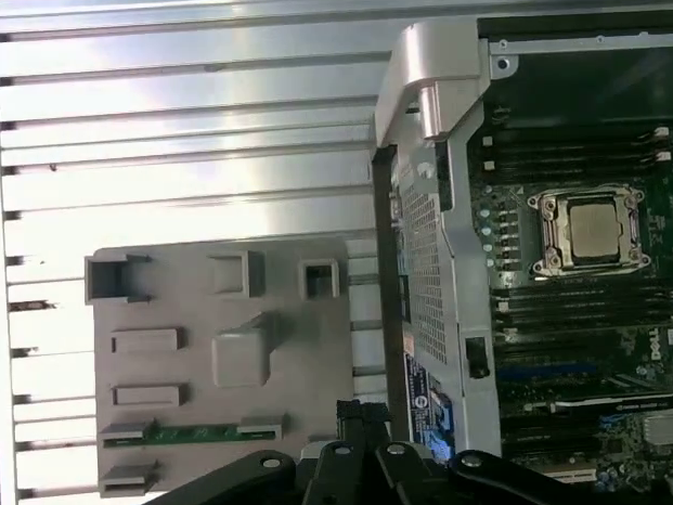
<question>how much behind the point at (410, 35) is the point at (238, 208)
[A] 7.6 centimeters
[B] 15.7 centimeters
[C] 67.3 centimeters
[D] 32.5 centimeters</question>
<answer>B</answer>
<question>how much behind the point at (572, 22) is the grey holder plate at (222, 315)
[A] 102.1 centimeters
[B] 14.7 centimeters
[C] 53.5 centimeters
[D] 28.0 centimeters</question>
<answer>B</answer>
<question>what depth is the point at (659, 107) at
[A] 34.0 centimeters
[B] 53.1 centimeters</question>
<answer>A</answer>
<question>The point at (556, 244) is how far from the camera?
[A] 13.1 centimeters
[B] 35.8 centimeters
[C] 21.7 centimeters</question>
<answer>B</answer>
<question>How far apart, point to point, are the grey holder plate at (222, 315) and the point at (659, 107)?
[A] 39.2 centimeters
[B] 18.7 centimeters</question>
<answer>A</answer>
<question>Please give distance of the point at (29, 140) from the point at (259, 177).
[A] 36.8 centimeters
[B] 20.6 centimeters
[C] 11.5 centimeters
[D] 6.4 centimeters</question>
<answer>B</answer>
